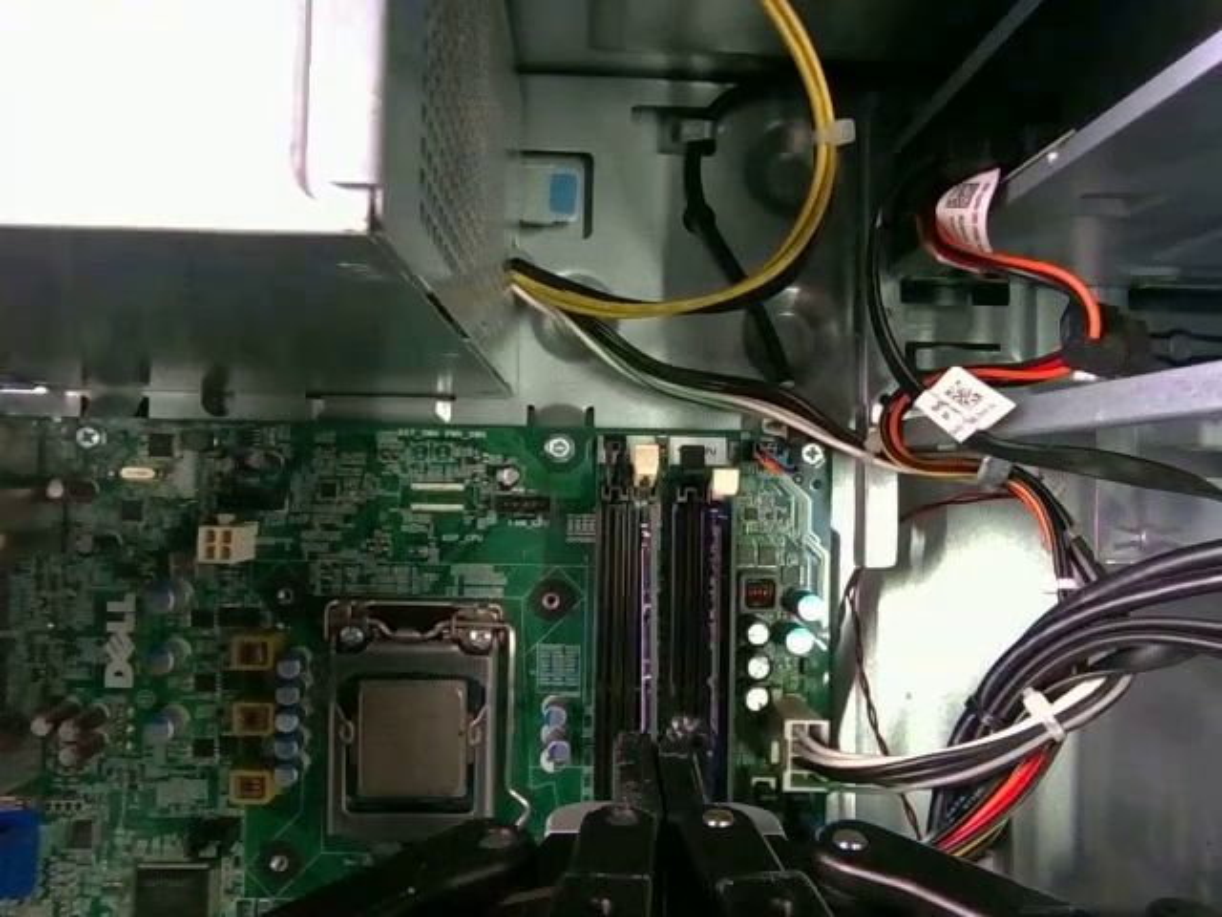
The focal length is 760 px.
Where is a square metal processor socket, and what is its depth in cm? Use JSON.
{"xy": [413, 717], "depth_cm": 20.8}
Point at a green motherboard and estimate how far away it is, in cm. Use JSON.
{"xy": [298, 648], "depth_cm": 21.1}
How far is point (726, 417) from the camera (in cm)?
22.4
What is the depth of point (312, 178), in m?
0.075
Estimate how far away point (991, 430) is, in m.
0.153
